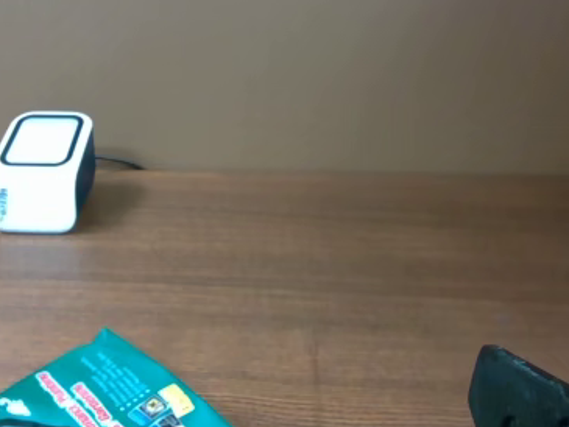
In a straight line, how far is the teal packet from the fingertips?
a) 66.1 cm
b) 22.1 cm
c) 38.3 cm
b
